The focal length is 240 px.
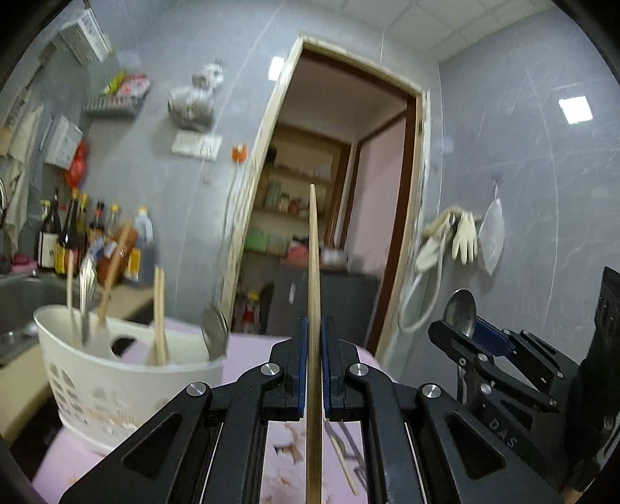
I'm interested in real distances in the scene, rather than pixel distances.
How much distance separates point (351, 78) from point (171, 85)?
4.529ft

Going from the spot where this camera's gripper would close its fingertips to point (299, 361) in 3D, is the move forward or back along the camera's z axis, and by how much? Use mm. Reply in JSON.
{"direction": "back", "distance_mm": 44}

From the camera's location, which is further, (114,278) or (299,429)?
(114,278)

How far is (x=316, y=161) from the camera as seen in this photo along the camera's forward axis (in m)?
2.216

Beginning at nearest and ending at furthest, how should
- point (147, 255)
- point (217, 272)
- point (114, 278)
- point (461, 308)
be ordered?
point (461, 308)
point (114, 278)
point (147, 255)
point (217, 272)

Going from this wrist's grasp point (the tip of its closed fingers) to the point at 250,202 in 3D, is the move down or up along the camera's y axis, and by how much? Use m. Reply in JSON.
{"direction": "up", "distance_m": 0.239}

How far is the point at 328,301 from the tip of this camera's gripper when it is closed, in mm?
1185

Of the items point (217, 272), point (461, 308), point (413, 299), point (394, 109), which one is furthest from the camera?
point (394, 109)

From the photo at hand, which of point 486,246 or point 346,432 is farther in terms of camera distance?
point 486,246

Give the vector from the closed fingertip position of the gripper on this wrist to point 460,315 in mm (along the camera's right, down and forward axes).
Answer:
(113, 6, 21)

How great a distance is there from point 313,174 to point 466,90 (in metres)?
1.592

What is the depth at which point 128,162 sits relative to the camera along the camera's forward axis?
0.615m

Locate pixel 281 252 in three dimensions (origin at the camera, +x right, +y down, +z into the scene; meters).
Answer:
(-0.260, -0.075, 2.070)

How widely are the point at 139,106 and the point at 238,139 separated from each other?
449mm

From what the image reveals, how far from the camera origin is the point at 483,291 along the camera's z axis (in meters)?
0.701

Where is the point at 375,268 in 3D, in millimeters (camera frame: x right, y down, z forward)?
(418, 44, 1510)

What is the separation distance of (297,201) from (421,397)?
2201 millimetres

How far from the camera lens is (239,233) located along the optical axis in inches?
30.92

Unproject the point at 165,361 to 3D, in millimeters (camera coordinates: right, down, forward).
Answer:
(-137, 94, 179)

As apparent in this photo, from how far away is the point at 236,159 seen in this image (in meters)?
0.739

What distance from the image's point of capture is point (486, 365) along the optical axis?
0.329ft

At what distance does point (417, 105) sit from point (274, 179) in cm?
144.0

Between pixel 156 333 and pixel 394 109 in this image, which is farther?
pixel 394 109

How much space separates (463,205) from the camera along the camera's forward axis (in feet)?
2.808

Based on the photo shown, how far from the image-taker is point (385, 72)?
88.9cm

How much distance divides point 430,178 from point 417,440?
3.814 feet

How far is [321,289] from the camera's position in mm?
1277
